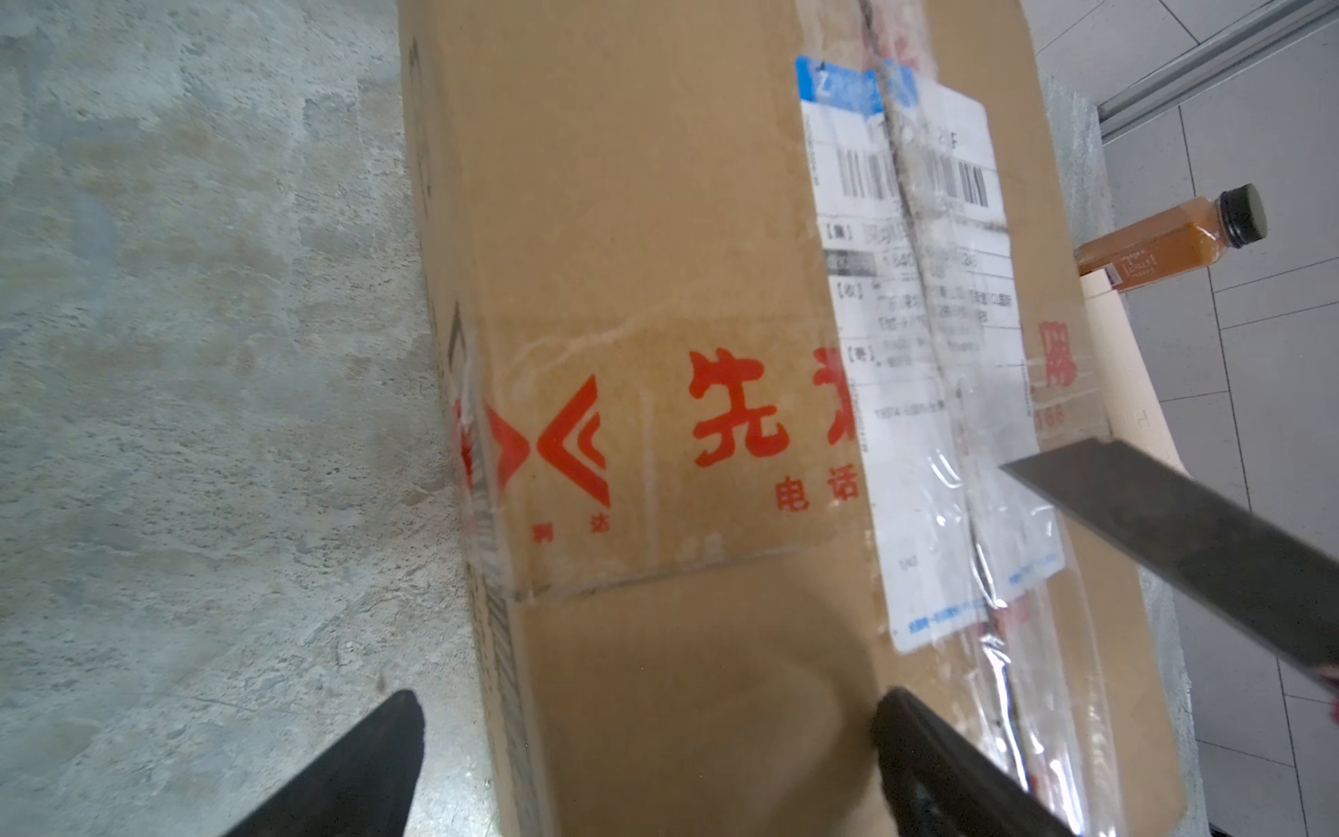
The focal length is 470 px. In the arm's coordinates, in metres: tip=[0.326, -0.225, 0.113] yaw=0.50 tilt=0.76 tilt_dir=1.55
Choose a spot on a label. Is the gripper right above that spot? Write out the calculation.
Label: at (881, 294)
Spot straight below the gripper: (642, 717)
Error right in the image ≈ 0.053 m
Error up in the image ≈ 0.086 m
Image right, in the arm's axes = (cos(yaw), sin(yaw)) = (cos(0.50), sin(0.50)) = (0.878, 0.479)
Image up, in the arm's axes = (-sin(yaw), cos(yaw)) = (-0.479, 0.878)
Move = error right * image right + error up * image up = 0.053 * (0.878, 0.479) + 0.086 * (-0.479, 0.878) = (0.005, 0.101) m
Target = tip + move = (0.326, -0.225) + (0.005, 0.101) = (0.331, -0.124) m
Distance to move = sqrt(0.005^2 + 0.101^2) = 0.101 m
Lined up (within 0.02 m)? 0.101 >= 0.02, so no
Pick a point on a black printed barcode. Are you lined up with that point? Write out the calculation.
Black printed barcode: at (862, 167)
Spot straight below the gripper: (642, 717)
Error right in the image ≈ 0.047 m
Error up in the image ≈ 0.115 m
Image right, in the arm's axes = (cos(yaw), sin(yaw)) = (cos(0.50), sin(0.50)) = (0.878, 0.479)
Image up, in the arm's axes = (-sin(yaw), cos(yaw)) = (-0.479, 0.878)
Move = error right * image right + error up * image up = 0.047 * (0.878, 0.479) + 0.115 * (-0.479, 0.878) = (-0.014, 0.123) m
Target = tip + move = (0.326, -0.225) + (-0.014, 0.123) = (0.312, -0.102) m
Distance to move = sqrt((-0.014)^2 + 0.123^2) = 0.124 m
Lined up (within 0.02 m)? 0.124 >= 0.02, so no
